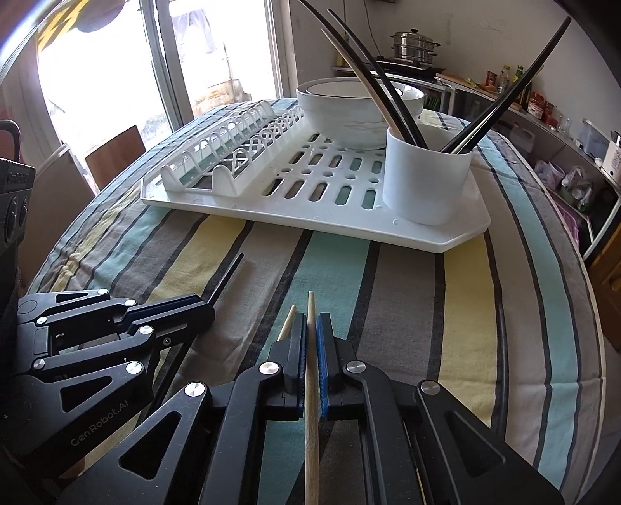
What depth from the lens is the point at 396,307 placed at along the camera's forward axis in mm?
140

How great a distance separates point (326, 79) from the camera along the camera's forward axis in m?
0.269

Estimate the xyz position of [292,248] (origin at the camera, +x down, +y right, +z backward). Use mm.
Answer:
(-9, -12, -176)

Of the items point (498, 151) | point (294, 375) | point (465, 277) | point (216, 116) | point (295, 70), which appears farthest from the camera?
point (295, 70)

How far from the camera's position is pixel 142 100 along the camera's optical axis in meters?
0.740

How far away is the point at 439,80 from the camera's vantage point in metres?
0.772

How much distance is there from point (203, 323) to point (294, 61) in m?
1.418

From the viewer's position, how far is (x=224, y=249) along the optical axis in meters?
0.182

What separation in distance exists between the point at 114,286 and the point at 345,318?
0.203 m

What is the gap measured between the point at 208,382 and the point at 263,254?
9.8 cm

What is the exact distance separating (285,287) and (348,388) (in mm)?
91

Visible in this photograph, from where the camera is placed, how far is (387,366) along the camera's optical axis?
0.118 meters

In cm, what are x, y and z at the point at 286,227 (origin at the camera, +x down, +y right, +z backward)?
(-2.7, -1.8, -19.0)

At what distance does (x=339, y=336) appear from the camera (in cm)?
13.2

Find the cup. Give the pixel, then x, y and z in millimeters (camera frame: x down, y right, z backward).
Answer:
[426,182], at (-53, 80, -142)

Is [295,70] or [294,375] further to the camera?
[295,70]

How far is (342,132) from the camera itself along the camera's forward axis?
9.06 inches

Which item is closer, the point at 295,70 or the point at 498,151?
the point at 498,151
